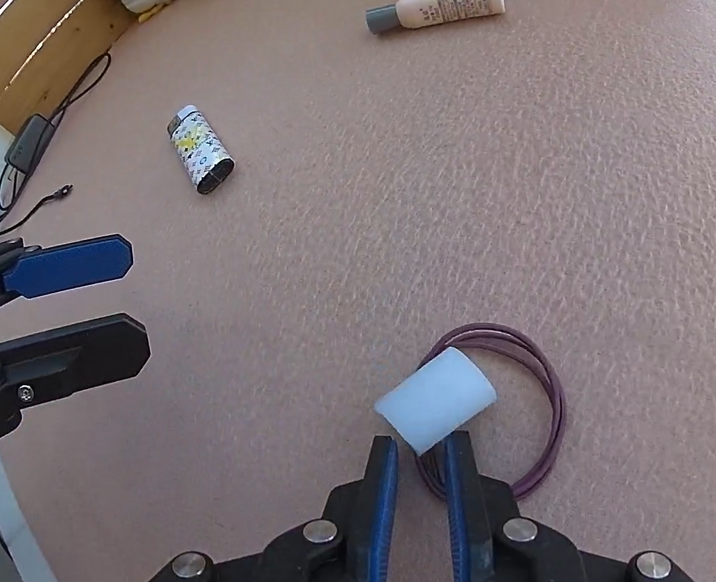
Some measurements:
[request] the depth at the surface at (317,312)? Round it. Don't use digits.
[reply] sixteen centimetres
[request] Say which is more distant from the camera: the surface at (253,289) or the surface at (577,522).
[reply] the surface at (253,289)
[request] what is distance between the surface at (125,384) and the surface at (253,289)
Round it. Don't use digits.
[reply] nine centimetres
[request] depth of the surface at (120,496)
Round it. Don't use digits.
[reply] seventeen centimetres
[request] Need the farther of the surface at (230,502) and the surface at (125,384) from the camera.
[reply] the surface at (125,384)
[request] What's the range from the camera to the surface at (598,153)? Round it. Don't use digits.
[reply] fourteen centimetres
